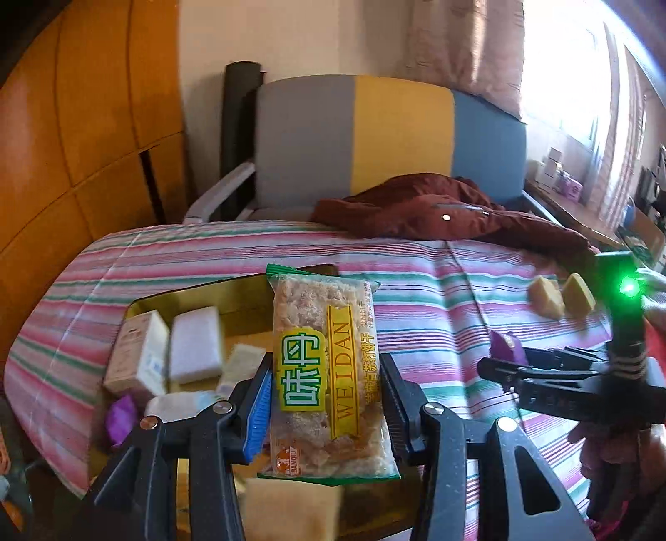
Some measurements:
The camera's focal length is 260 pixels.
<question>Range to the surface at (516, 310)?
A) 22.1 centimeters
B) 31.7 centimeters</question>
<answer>B</answer>
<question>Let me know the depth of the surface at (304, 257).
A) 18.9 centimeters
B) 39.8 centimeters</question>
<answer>B</answer>
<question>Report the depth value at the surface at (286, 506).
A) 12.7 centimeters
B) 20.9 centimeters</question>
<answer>A</answer>
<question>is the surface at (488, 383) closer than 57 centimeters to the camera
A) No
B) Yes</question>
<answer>B</answer>
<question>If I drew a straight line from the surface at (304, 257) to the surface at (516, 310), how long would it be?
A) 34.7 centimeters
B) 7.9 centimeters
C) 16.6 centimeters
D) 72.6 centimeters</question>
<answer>A</answer>
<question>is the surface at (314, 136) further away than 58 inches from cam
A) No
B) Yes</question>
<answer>A</answer>
